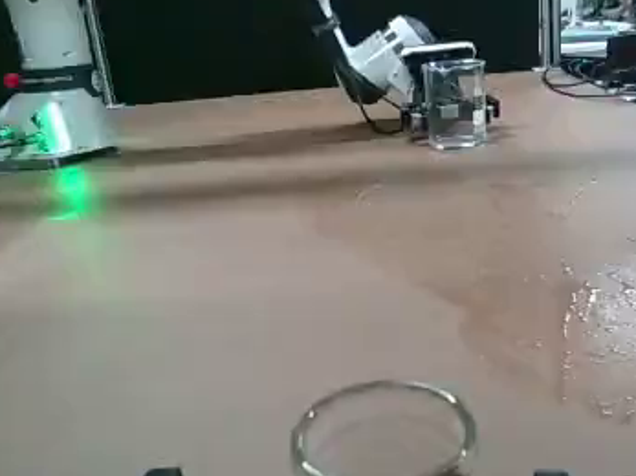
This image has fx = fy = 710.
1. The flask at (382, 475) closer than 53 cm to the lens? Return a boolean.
true
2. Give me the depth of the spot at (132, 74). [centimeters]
188.7 cm
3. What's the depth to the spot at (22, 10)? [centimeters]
114.4 cm
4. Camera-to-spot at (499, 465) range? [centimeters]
33.7 cm
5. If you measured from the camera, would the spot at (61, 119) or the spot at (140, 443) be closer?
the spot at (140, 443)
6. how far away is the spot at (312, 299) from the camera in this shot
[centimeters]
55.9 cm
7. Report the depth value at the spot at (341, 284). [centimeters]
58.1 cm
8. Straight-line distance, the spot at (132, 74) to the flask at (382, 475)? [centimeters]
170.9 cm
